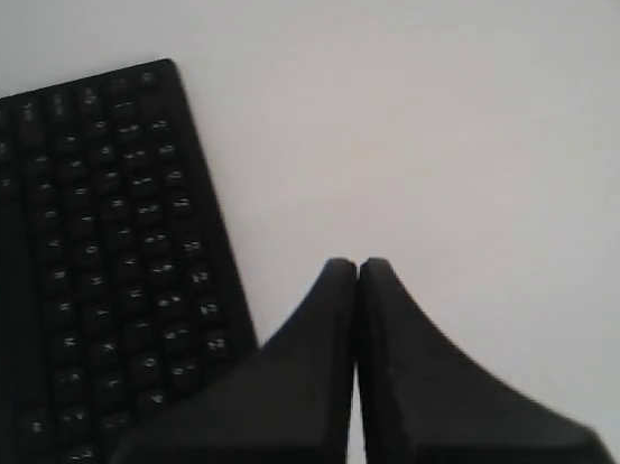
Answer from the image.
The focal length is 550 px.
In the direction the fingers point, how far is the keyboard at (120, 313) ahead of the jaws in mm?
Answer: 161
In the left-right direction, how far is the keyboard from the fingers in mm? Count right as positive.
Answer: -126
